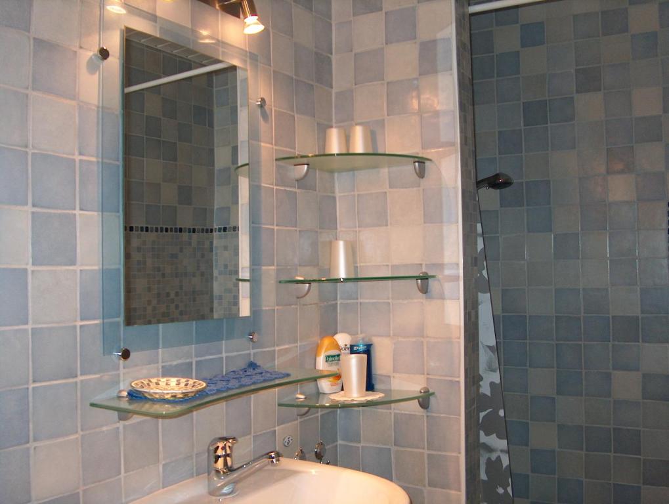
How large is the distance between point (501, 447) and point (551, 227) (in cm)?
67

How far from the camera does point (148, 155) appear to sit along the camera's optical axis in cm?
132

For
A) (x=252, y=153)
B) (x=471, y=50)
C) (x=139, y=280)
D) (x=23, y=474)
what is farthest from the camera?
(x=471, y=50)

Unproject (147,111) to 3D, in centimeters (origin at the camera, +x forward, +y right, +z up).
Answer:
(132, -38, 29)

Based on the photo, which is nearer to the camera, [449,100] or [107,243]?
[107,243]

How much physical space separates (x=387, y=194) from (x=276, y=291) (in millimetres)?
434

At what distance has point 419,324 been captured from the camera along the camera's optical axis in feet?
5.88

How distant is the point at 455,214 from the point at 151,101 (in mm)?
849

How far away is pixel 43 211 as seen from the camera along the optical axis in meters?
1.14

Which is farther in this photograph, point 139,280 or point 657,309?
point 657,309

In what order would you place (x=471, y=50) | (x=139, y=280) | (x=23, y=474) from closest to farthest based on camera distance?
(x=23, y=474) → (x=139, y=280) → (x=471, y=50)

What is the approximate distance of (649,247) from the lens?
184cm

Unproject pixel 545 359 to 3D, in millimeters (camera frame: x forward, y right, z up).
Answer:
(1978, 645, -328)

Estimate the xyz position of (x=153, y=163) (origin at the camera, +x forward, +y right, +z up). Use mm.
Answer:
(1332, -373, 183)

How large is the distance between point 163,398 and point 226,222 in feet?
1.50

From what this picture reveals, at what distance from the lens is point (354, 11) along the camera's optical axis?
75.3 inches

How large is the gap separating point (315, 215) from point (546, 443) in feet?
3.23

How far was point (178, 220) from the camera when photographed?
138 cm

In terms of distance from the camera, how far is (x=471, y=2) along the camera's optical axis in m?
1.92

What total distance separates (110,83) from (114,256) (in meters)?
0.34

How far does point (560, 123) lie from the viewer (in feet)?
6.42

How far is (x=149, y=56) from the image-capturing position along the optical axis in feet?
4.38
